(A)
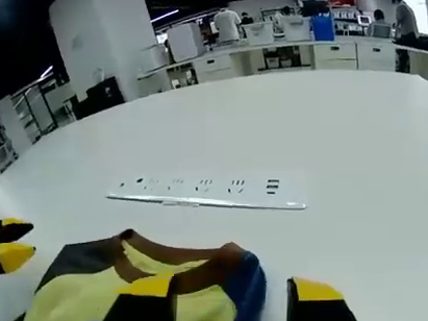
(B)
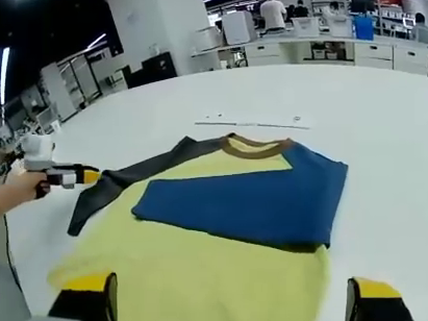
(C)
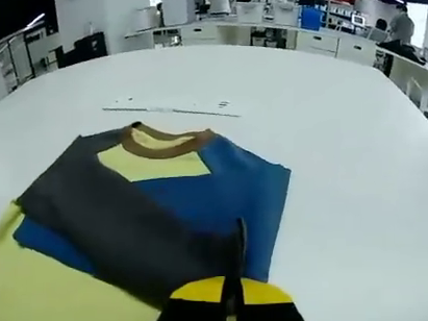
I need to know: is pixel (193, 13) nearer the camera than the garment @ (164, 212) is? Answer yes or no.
no

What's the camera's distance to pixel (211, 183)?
approx. 22.2 centimetres

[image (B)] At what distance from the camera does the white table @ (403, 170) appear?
approx. 24.4 centimetres

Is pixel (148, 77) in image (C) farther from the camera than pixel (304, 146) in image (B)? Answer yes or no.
yes

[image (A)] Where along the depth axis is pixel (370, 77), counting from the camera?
approx. 49.6 centimetres

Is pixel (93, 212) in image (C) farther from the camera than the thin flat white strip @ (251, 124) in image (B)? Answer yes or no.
no

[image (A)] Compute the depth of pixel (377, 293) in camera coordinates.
approx. 10.7 centimetres

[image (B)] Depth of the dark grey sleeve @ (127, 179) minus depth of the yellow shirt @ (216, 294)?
approx. 21.7 centimetres

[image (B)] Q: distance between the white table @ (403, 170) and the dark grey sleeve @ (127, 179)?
approx. 49.2 centimetres

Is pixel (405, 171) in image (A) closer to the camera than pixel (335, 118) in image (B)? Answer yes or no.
yes

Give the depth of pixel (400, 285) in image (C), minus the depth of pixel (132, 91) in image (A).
-237.7 centimetres

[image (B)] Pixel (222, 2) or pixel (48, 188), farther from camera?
pixel (222, 2)

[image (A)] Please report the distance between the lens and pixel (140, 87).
approx. 257.8 centimetres

